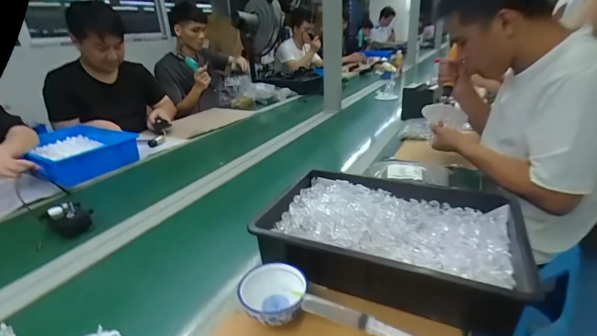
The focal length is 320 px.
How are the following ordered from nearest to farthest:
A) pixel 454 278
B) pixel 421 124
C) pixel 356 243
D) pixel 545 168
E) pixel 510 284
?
pixel 454 278, pixel 510 284, pixel 356 243, pixel 545 168, pixel 421 124

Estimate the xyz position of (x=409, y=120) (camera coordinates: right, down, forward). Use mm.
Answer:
(433, -183, 1249)

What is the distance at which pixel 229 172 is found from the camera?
1.035 m

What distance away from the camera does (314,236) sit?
598 millimetres

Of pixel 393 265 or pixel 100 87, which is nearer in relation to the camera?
pixel 393 265

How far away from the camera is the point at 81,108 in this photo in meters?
1.617

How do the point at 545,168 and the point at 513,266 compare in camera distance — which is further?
the point at 545,168

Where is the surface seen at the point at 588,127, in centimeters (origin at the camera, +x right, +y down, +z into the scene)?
(57.2, -8.1, 63.2)

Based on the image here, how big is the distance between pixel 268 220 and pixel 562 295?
0.997m

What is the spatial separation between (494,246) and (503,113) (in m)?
0.461

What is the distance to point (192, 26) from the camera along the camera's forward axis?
2219 millimetres

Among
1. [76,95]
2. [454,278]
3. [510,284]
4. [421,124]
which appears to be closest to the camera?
[454,278]

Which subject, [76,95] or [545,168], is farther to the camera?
[76,95]

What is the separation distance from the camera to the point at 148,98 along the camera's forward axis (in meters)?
1.755

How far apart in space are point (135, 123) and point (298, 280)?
5.334ft

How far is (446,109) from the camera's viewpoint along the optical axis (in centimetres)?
93.7

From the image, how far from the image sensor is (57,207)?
74.9 centimetres

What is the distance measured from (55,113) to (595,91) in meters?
1.991

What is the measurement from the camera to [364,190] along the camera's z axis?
676 millimetres

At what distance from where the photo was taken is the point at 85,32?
1375 mm

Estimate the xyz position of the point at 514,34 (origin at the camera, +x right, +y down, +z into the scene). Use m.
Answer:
(0.522, -0.323, 0.776)

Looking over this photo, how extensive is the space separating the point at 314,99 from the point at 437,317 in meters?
1.845

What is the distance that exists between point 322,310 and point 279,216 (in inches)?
9.47
